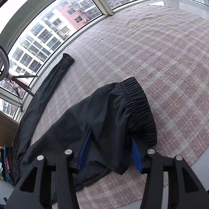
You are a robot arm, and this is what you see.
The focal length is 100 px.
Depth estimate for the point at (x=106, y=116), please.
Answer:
4.5 in.
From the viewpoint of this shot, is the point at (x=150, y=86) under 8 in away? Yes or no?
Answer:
yes
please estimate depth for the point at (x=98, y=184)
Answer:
5.2 in, roughly.
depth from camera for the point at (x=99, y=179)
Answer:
Roughly 5.3 in from the viewpoint.
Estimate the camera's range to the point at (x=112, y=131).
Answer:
It's roughly 4.4 in from the lens.
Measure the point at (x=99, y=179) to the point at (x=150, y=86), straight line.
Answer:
That's roughly 7.3 in.
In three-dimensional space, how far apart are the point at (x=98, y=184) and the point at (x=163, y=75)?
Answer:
roughly 8.9 in
